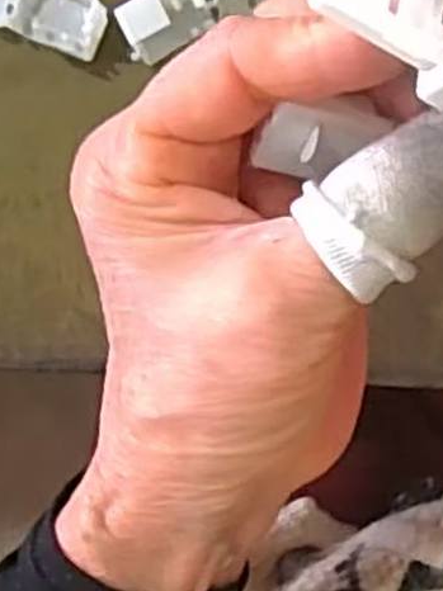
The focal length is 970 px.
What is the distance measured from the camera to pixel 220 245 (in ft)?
0.652

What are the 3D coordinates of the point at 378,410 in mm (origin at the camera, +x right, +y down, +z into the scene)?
(63, 46, 384)

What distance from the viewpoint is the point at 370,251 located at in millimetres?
182

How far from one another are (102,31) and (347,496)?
20.0 cm

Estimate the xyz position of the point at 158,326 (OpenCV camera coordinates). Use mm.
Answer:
(-13, 6, 205)

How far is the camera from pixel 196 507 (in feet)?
0.723

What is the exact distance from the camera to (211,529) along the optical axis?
8.94 inches

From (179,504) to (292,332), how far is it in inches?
2.13

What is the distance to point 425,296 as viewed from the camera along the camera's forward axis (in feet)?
0.952

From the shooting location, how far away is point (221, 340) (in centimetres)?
19.5

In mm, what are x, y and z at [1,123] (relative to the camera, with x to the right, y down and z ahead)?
(-66, -52, 298)

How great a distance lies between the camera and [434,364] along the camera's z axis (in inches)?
11.38

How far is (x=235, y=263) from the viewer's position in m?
0.195

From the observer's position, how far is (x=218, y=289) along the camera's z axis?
0.196m
